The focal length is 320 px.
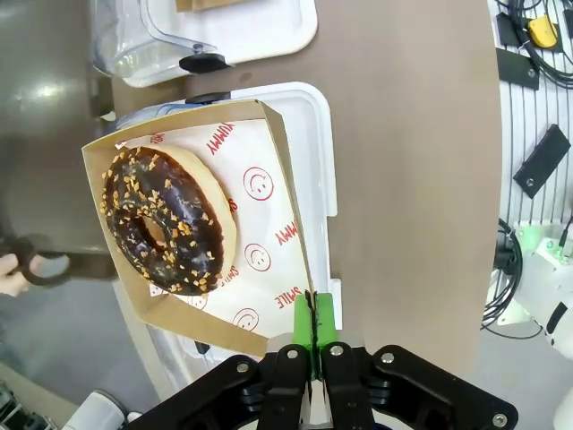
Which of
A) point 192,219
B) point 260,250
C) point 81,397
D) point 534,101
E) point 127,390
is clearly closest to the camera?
point 192,219

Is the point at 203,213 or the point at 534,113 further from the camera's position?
the point at 534,113

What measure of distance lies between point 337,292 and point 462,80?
35.4cm

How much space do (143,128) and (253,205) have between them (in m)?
0.07

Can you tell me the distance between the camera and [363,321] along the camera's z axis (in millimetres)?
508

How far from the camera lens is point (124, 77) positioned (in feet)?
1.38

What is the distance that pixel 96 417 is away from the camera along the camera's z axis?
2201mm

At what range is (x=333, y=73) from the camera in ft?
1.30

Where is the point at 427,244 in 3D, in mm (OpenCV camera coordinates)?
(208, 36, 447)

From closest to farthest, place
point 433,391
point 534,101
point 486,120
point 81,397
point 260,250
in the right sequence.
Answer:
point 433,391 < point 260,250 < point 486,120 < point 534,101 < point 81,397

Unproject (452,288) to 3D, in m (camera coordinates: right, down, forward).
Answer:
(0.263, 0.110, 0.460)

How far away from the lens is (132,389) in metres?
2.13

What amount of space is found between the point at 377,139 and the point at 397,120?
38 millimetres

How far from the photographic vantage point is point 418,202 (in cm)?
43.1

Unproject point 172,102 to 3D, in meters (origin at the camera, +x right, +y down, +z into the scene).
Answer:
(-0.164, -0.168, 0.429)

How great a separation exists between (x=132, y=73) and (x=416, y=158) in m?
0.43

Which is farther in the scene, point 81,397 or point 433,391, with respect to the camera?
point 81,397

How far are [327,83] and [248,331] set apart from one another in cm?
33.6

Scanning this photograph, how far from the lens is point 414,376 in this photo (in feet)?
0.29

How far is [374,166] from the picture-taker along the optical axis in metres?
0.43

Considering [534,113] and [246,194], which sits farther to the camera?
[534,113]

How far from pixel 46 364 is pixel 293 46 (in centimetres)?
358.7

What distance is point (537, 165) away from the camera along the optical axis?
1.582 ft
